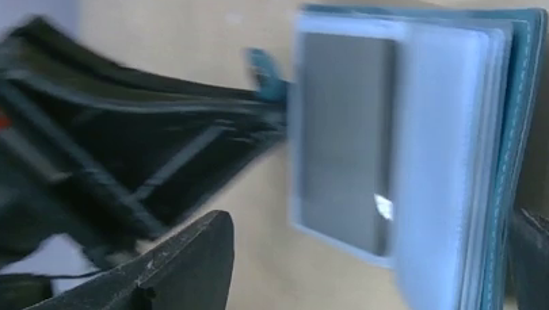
[request] Please report the distance between the lens and the spot at (323, 249). Answer in a sentence.
[reply] I'd estimate 28.9 cm.
[request] Between the spot at (29, 136) and the spot at (526, 264), which is nearer the lens? Answer in a sentence.
[reply] The spot at (526, 264) is nearer.
[request] distance camera the spot at (384, 234)
Answer in a sentence.
[reply] That's 22.2 cm.
[request] distance camera the spot at (377, 110)
Tell me briefly.
[reply] Estimated at 21.3 cm.
[request] Tell me the distance from the viewpoint to the spot at (235, 138). Answer in a sentence.
[reply] It's about 26.7 cm away.
[request] What is the direct line distance between the spot at (334, 119) and the spot at (377, 110)? Tell me briefly.
[reply] Just about 2.6 cm.
